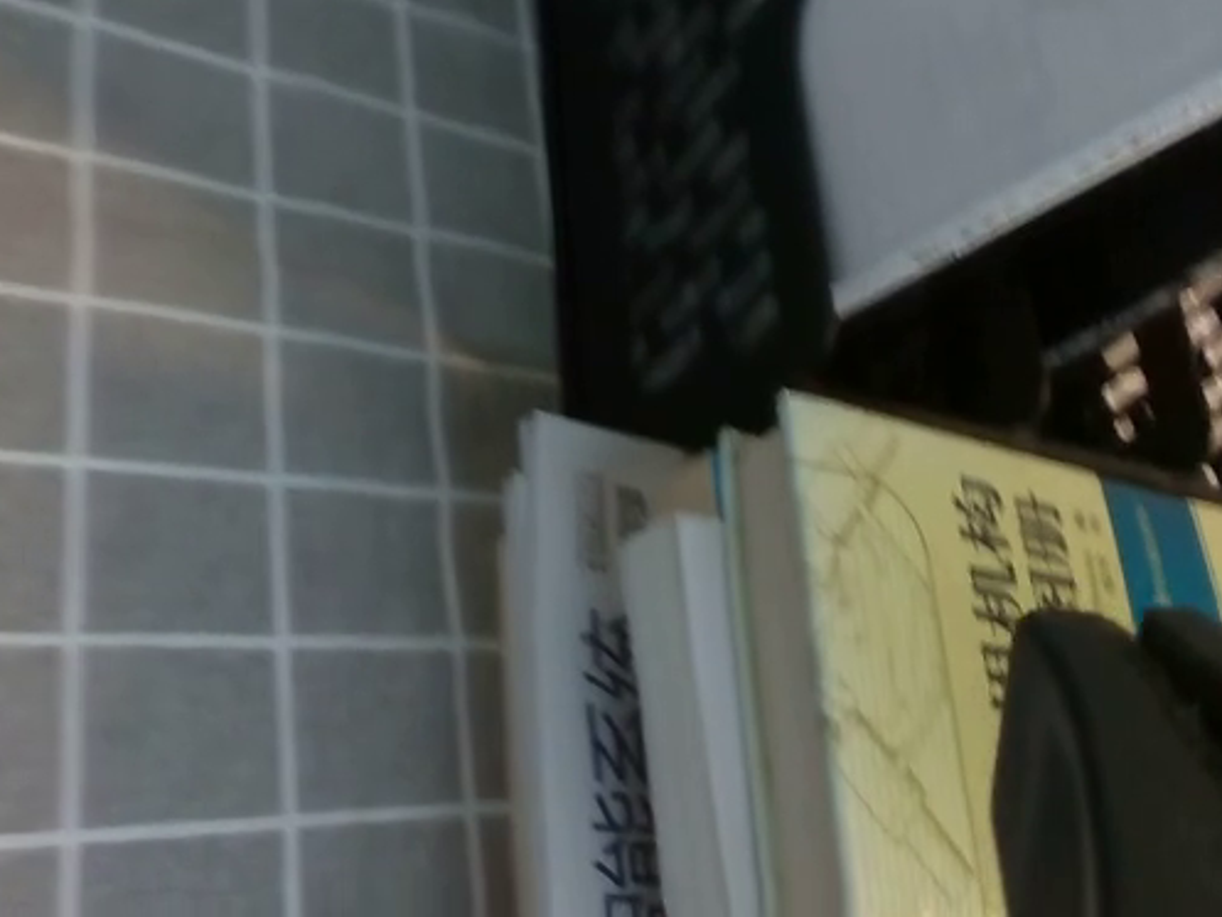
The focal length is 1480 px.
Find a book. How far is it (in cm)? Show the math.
Position in the image: (677, 561)
Edge pixels: (641, 722), (742, 713)
Apparent span = √((742 - 641)² + (722 - 713)²) = 101 px
Actual span ≈ 2.1 cm
Depth = focal length · actual span / apparent span = 1480 · 2.1 / 101 = 30.8 cm
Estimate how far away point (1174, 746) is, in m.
0.089
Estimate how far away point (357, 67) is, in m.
0.443
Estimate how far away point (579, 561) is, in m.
0.347
